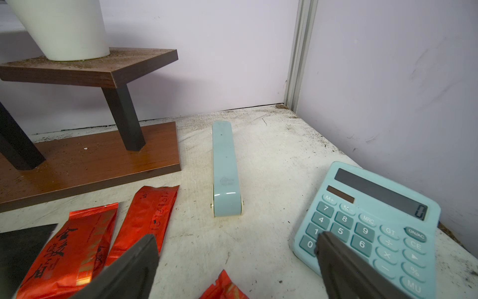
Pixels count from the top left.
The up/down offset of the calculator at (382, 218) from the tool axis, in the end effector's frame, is 74 mm down.
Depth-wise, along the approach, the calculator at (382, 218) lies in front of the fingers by 81 mm.
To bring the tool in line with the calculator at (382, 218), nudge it right.
